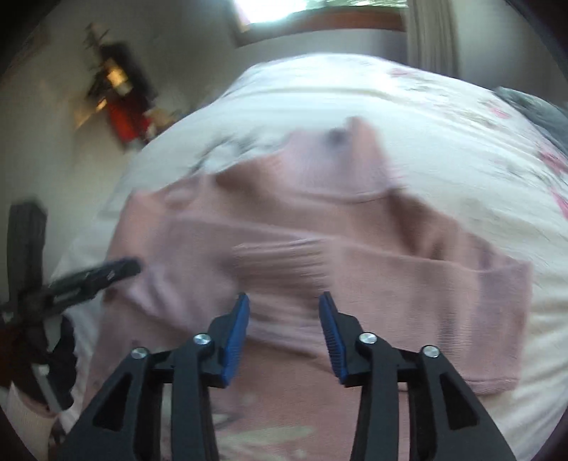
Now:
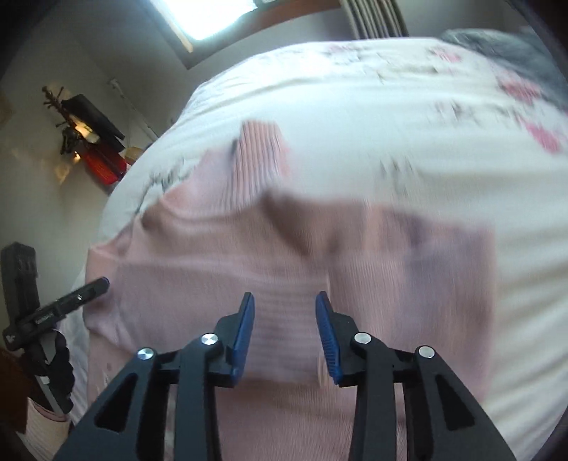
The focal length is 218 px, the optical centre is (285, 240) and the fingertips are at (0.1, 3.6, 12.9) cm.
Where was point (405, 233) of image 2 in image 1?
[480, 257]
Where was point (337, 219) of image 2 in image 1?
[443, 231]
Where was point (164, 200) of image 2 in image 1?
[260, 163]
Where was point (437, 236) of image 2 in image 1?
[499, 266]
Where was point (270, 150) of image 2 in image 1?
[379, 152]
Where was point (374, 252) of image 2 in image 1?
[458, 265]
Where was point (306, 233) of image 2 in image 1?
[419, 235]
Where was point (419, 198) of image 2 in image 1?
[489, 233]
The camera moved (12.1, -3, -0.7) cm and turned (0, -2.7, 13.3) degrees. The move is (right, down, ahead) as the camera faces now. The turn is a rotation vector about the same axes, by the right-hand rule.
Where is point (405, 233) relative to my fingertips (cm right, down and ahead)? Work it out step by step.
In image 1: (480, 257)
Lens distortion: too large to triangulate
Depth by eye ≈ 16.7 cm
Right of the camera ≈ 10.3 cm
Down from the camera ≈ -0.7 cm
Offset = (right, down, depth) - fingertips = (10.3, -0.7, 16.7) - (0.1, 3.6, 12.9) = (10.2, -4.3, 3.8) cm
Between the fingers? no
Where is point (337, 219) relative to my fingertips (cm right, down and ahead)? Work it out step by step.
In image 1: (443, 231)
Lens distortion: too large to triangulate
Depth by eye ≈ 18.5 cm
Right of the camera = (x - centre x) * depth / focal length = (337 - 285) * 18.5 / 218 = 4.4 cm
Down from the camera = (y - centre y) * depth / focal length = (219 - 240) * 18.5 / 218 = -1.8 cm
Offset = (right, down, depth) - fingertips = (4.4, -1.8, 18.5) - (0.1, 3.6, 12.9) = (4.3, -5.4, 5.6) cm
Between the fingers? no
